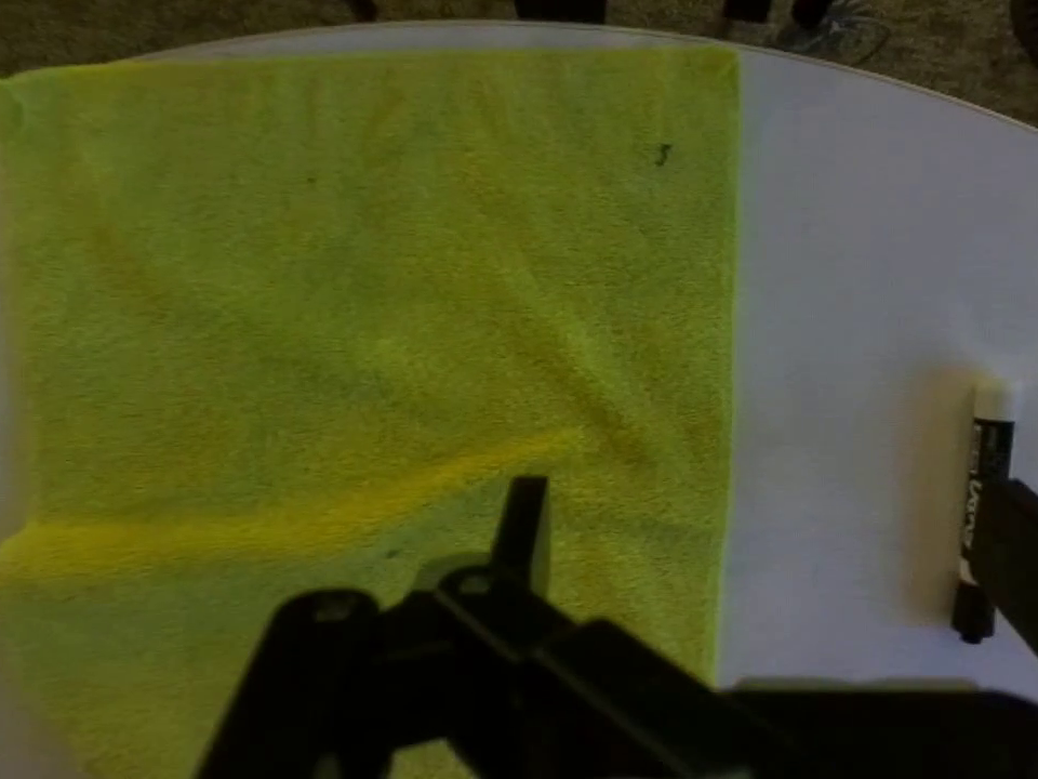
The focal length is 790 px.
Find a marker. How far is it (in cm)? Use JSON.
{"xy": [997, 393], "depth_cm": 36.2}
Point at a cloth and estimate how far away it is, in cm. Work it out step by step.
Position in the image: (368, 272)
Endpoints: (21, 421), (729, 407)
Size in pixels = sqrt((729 - 21)**2 + (421 - 407)**2) = 708 px
Physical size ~ 32.4 cm
Distance = focal length * physical size / size in pixels = 790 * 32.4 / 708 = 36.2 cm
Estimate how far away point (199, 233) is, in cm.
35.1
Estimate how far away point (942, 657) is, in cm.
38.2
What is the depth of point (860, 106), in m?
0.347
